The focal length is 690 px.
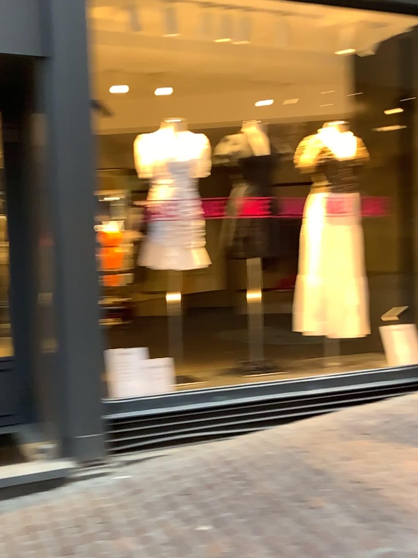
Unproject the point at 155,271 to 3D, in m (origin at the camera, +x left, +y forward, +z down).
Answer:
(0.34, 4.37, -0.05)

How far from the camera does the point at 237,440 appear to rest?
13.6ft

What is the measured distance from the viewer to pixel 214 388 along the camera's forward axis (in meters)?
4.30

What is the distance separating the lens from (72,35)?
146 inches

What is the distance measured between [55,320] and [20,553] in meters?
1.32

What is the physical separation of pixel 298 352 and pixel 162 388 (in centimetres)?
113

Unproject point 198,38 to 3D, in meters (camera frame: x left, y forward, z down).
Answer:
(0.07, 4.65, -1.62)

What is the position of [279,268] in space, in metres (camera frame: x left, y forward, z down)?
(-0.50, 4.86, -0.07)

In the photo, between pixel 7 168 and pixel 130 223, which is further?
pixel 7 168

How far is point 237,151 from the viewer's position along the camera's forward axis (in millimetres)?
4672

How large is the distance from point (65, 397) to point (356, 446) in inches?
64.6

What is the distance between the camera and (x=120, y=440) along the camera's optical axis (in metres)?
4.06

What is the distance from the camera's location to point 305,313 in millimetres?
4964

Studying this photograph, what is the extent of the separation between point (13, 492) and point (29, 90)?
7.50ft

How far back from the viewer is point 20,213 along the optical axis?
184 inches

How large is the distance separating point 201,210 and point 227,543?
7.00 feet

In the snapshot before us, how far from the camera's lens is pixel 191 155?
437 centimetres

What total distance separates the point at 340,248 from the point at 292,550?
2518mm

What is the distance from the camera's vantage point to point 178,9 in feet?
14.3
